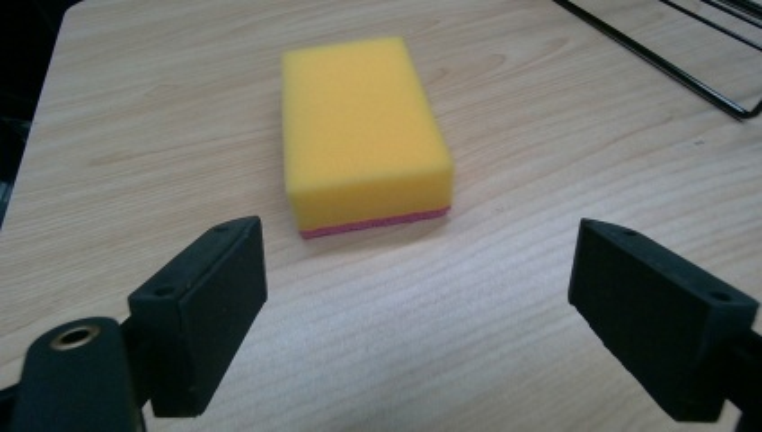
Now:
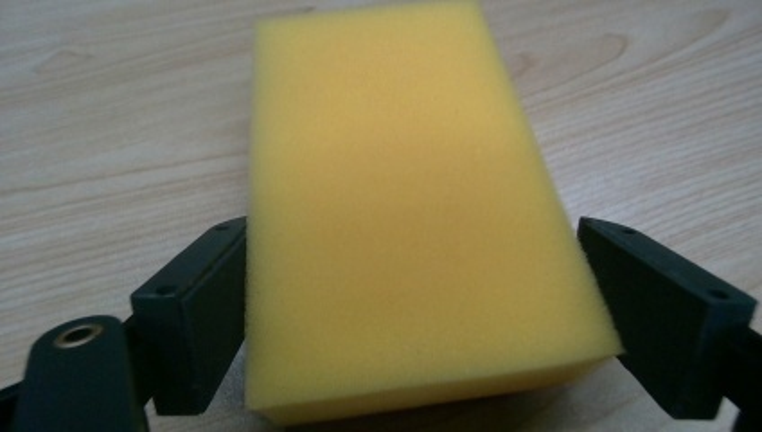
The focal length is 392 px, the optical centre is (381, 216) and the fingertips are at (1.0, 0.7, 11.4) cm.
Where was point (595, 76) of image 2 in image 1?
[484, 76]
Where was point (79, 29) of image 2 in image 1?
[169, 73]
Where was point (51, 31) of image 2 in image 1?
[152, 75]
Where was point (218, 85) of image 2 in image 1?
[258, 95]
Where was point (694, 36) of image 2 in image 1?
[545, 53]
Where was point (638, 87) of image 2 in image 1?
[509, 80]
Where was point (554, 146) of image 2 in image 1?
[457, 112]
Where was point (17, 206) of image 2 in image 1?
[147, 160]
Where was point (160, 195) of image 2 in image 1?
[230, 149]
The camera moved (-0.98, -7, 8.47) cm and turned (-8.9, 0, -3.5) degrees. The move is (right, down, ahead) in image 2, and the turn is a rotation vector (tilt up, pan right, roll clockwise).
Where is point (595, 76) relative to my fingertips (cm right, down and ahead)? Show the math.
Same point in image 1: (484, 76)
Lens distortion: small
Corrected for the turn = (484, 76) rotated by (8.9, 0, 3.5) degrees = (502, 10)
Disparity in x = 502 − 595 = -93 px
Pixels from centre = 502 − 381 = 121 px
Depth = (focal length × move right − pixels from centre × move ahead) / disparity = (392 × (-0.98) − 121 × 8.47) / (-93) = (-384.16 − 1024.87) / (-93) = -1409.03 / (-93) = 15.2 cm
Right of the camera ≈ 8.5 cm
Down from the camera ≈ -5.4 cm
Offset = (right, down, depth) − fingertips = (8.5, -5.4, 15.2) − (1.0, 0.7, 11.4) = (7.5, -6.1, 3.8) cm
Between the fingers? no
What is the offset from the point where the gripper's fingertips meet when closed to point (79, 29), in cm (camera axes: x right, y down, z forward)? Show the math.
Same point in image 1: (169, 73)
Lens distortion: small
Corrected for the turn = (169, 73) rotated by (8.9, 0, 3.5) degrees = (165, -15)
Disparity in x = 165 − 79 = 86 px
Pixels from centre = 165 − 381 = -216 px
Depth = (focal length × move right − pixels from centre × move ahead) / disparity = (392 × (-0.98) − (-216) × 8.47) / 86 = (-384.16 − (-1829.52)) / 86 = 1445.36 / 86 = 16.8 cm
Right of the camera ≈ -13.1 cm
Down from the camera ≈ -8.1 cm
Offset = (right, down, depth) − fingertips = (-13.1, -8.1, 16.8) − (1.0, 0.7, 11.4) = (-14.1, -8.8, 5.4) cm
Between the fingers? no
